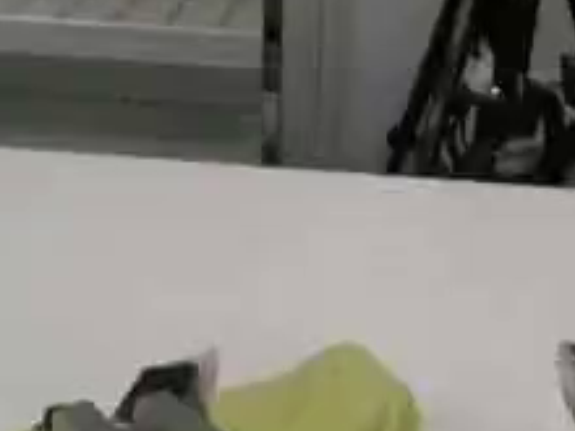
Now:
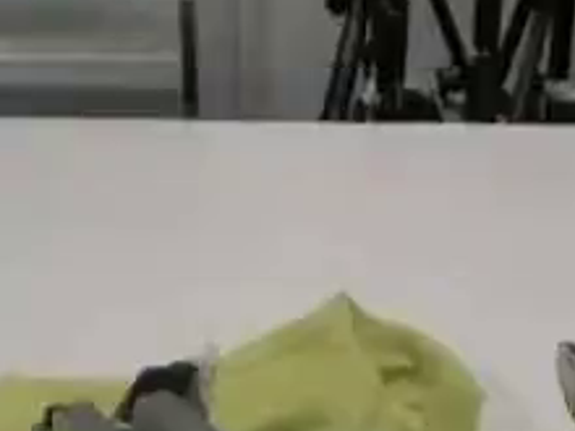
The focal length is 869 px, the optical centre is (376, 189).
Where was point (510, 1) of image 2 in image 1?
out of view
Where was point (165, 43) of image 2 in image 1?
[246, 11]
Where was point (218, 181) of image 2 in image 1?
[336, 292]
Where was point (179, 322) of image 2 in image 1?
out of view
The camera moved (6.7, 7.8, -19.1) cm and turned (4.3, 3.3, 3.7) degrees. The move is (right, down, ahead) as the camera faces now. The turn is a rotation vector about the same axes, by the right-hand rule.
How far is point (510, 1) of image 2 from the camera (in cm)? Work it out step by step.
In image 1: out of view, so can't triangulate
Depth by eye ≈ 128.4 cm
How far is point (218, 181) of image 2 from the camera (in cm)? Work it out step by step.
In image 1: (336, 292)
Lens distortion: small
With the camera's turn undone = (336, 292) rotated by (-4.3, -3.3, -3.7) degrees = (294, 363)
Parallax in y = 363 − 181 = 182 px
Pixels from centre = 363 − 189 = 174 px
Depth = (focal length × move down − pixels from centre × move ahead) ÷ parallax = (869 × 7.8 − 174 × (-19.1)) ÷ 182 = (6778.2 − (-3323.4)) ÷ 182 = 10101.6 ÷ 182 = 55.5 cm
